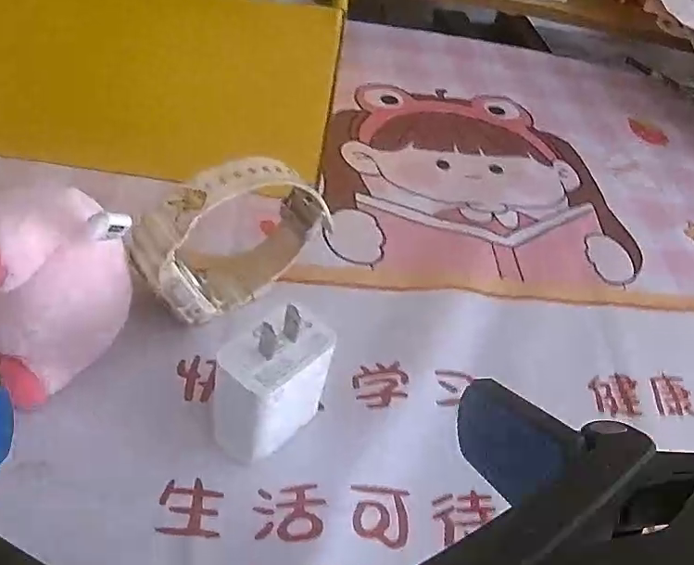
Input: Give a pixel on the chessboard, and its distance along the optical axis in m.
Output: I can't tell, because I don't see any chessboard.
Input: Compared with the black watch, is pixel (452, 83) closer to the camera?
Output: I can't answer that: there isn't a black watch in the photo.
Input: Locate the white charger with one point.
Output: (274, 392)
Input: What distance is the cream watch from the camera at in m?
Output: 0.357m.
